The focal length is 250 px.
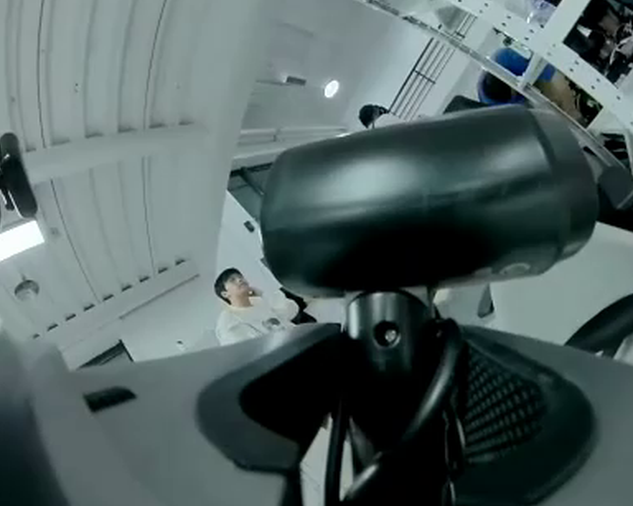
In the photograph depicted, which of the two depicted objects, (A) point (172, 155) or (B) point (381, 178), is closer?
(B) point (381, 178)

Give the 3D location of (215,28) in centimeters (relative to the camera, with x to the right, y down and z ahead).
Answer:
(-80.1, -142.0, 129.1)

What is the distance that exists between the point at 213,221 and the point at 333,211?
9.326 ft

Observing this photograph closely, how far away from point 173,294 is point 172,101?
2151 millimetres

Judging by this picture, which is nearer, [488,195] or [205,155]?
[488,195]

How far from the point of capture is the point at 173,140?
5.913ft

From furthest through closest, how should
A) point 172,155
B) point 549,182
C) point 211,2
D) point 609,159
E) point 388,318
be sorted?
point 172,155
point 211,2
point 609,159
point 388,318
point 549,182

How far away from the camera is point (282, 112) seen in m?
5.270

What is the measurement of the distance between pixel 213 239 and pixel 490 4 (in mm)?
3071

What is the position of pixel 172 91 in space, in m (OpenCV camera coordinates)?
(-1.099, -1.057, 1.519)

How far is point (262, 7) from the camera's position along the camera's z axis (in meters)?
1.213

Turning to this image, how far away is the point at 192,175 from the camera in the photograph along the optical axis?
213.0cm

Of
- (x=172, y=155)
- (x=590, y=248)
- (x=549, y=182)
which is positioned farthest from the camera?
(x=172, y=155)

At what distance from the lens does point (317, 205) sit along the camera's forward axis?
8.9cm

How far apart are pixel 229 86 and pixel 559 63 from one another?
1.995 metres

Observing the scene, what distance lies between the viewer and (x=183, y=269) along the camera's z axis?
3057 millimetres

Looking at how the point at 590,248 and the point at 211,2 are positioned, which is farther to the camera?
the point at 211,2

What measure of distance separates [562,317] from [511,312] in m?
0.123

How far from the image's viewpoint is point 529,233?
0.063 metres

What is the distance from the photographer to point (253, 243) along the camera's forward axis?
12.991 feet

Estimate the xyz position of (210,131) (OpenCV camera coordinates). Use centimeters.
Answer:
(-90.7, -93.1, 188.8)

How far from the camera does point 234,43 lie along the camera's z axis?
139.2 cm

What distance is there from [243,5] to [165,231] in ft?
6.785
